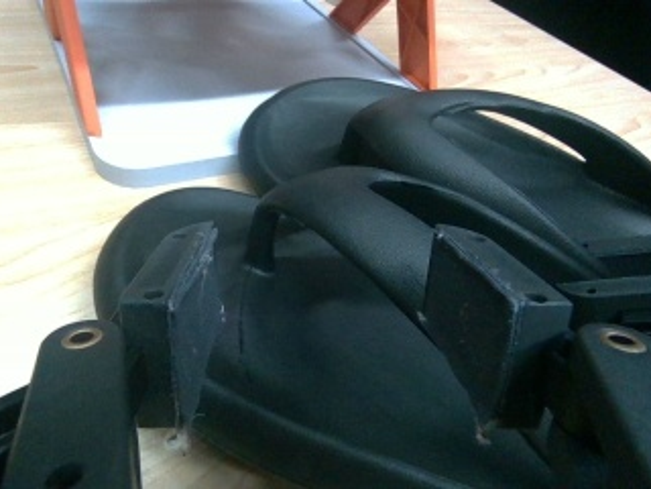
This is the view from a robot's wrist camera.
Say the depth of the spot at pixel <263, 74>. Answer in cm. 30.6 cm
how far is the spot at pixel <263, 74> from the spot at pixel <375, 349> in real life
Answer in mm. 220 mm
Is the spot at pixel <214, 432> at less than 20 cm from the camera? yes
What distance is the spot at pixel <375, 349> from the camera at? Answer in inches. 6.5 in
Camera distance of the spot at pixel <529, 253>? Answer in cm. 17.6 cm
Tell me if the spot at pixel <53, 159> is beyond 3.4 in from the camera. yes
